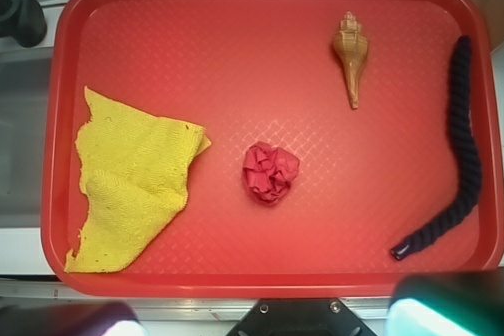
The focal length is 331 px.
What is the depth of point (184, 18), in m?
0.309
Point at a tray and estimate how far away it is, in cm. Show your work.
Position in the image: (266, 283)
Opposite edges: (46, 133), (498, 133)
Span in the image = 498 - 46 = 452 px
Real span ≈ 40.8 cm
Distance from the camera = focal length × real span / span in the image = 331 × 40.8 / 452 = 29.9 cm
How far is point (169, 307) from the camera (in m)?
0.294
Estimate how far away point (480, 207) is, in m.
0.299
